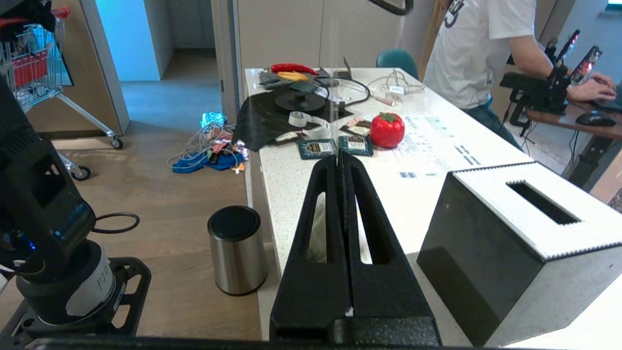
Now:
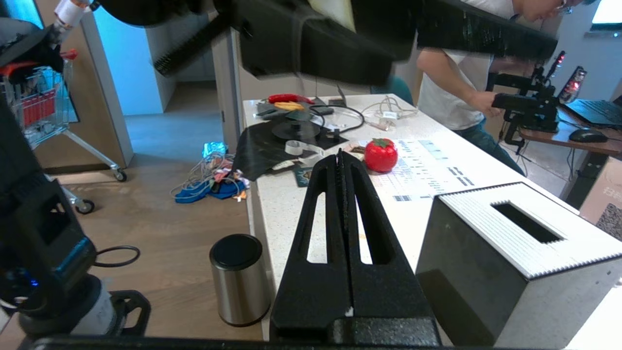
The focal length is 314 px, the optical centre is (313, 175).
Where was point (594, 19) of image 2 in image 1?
[609, 0]
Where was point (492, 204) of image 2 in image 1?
[507, 183]
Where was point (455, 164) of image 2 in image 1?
[461, 142]
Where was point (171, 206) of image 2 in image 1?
[168, 176]
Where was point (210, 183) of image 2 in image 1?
[208, 153]
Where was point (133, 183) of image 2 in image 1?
[130, 151]
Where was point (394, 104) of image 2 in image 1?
[401, 78]
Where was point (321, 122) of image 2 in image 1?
[326, 94]
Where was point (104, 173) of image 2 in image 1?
[99, 140]
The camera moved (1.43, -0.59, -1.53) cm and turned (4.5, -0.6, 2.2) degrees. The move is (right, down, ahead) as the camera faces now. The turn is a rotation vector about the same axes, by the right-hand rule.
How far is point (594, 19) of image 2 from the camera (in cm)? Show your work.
Match in image 1: (609, 0)
Lens distortion: small
Corrected for the turn = (609, 0) rotated by (-4.5, 0.6, -2.2) degrees = (597, 19)
Parallax in x = 597 - 594 = 3 px, too small to triangulate
Estimated depth ≈ 293.8 cm
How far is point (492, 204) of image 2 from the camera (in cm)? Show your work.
Match in image 1: (507, 183)
Lens distortion: small
Corrected for the turn = (507, 183) rotated by (-4.5, 0.6, -2.2) degrees = (513, 200)
Parallax in x = 513 - 492 = 21 px
Pixels from centre = 513 - 313 = 200 px
Depth = (focal length × move right - pixels from centre × move ahead) / parallax = (314 × 1.43 - 200 × (-1.53)) / 21 = (449.02 - (-306)) / 21 = 755.02 / 21 = 36.0 cm
